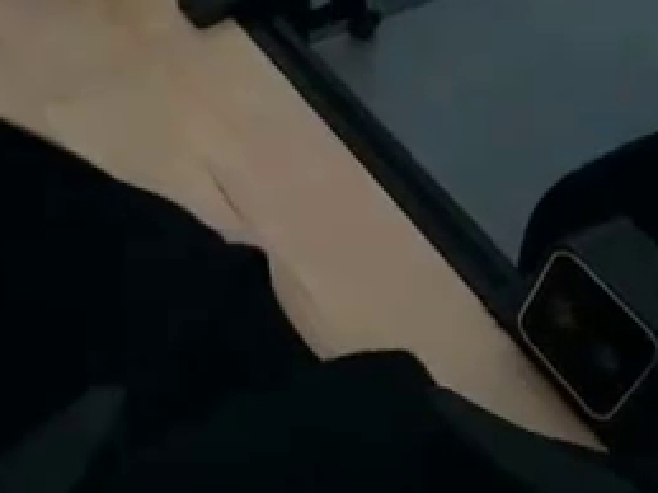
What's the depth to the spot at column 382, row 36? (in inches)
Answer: 65.3 inches.
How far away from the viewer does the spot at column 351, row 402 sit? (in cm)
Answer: About 25.7 centimetres.
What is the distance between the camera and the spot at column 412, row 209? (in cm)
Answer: Depth: 33.0 centimetres.
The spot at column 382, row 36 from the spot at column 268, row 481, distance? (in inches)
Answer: They're about 59.1 inches apart.
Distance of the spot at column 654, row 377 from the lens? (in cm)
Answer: Roughly 23.9 centimetres from the viewpoint.
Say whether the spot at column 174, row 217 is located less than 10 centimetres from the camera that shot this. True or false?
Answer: False.
